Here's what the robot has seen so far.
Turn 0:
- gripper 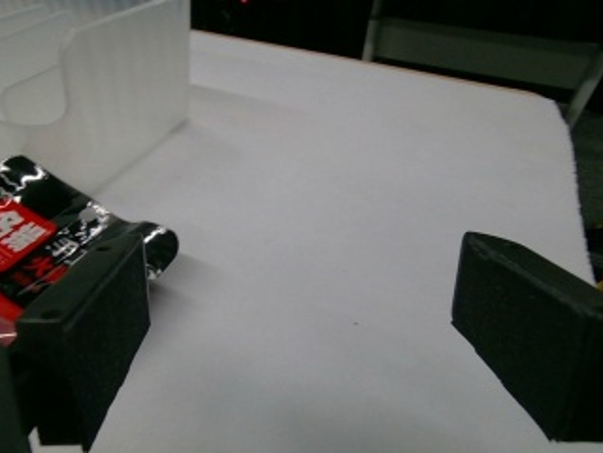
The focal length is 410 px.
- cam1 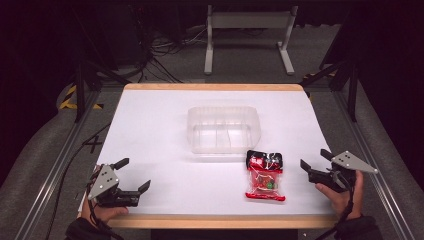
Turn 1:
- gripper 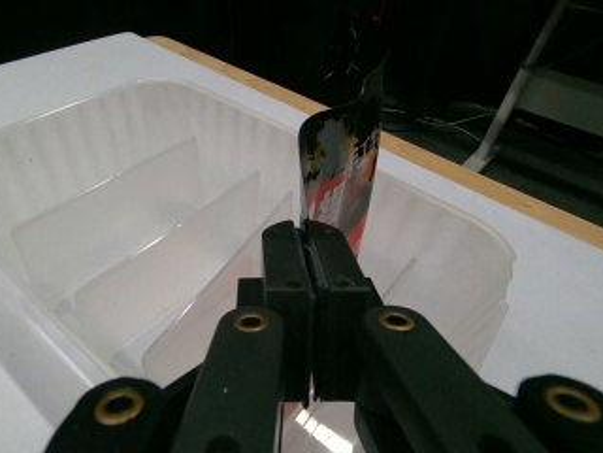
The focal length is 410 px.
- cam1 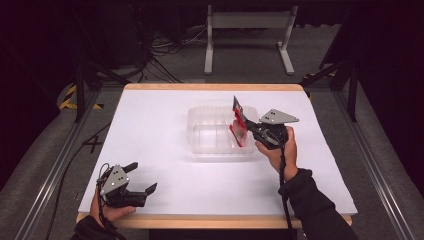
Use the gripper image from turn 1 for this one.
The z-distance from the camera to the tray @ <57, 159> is 222 millimeters.
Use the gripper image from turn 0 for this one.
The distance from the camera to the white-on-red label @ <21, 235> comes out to 173 millimeters.
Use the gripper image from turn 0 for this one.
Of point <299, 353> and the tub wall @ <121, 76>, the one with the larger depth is the tub wall @ <121, 76>.
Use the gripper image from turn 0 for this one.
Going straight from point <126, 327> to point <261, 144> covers 223 millimeters.
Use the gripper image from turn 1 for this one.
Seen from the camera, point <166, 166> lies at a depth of 252 millimeters.
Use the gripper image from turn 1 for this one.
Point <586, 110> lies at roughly 1439 millimeters from the camera.
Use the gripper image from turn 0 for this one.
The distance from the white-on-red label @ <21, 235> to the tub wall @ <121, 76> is 98 millimeters.
